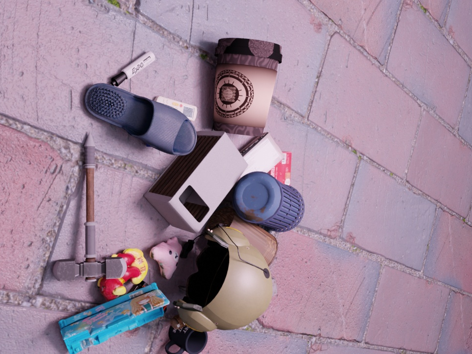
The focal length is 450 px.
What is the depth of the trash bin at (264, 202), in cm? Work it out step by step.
Edge pixels: (234, 186), (301, 219)
Physical size across the view ~ 19.8 cm
Apparent size = sqrt((301 - 234)**2 + (219 - 186)**2) = 75 px
Depth = focal length * physical size / apparent size = 450 * 19.8 / 75 = 118.8 cm
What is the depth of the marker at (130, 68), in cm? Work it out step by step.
Edge pixels: (111, 84), (153, 53)
Physical size across the view ~ 11.9 cm
Apparent size = sqrt((153 - 111)**2 + (84 - 53)**2) = 52 px
Depth = focal length * physical size / apparent size = 450 * 11.9 / 52 = 103.0 cm
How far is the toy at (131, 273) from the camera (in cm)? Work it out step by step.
Edge pixels: (97, 285), (146, 260)
Physical size across the view ~ 12.9 cm
Apparent size = sqrt((146 - 97)**2 + (285 - 260)**2) = 55 px
Depth = focal length * physical size / apparent size = 450 * 12.9 / 55 = 105.5 cm
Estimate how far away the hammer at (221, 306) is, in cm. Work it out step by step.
Edge pixels: (173, 302), (273, 295)
Physical size across the view ~ 27.1 cm
Apparent size = sqrt((273 - 173)**2 + (302 - 295)**2) = 100 px
Depth = focal length * physical size / apparent size = 450 * 27.1 / 100 = 122.0 cm
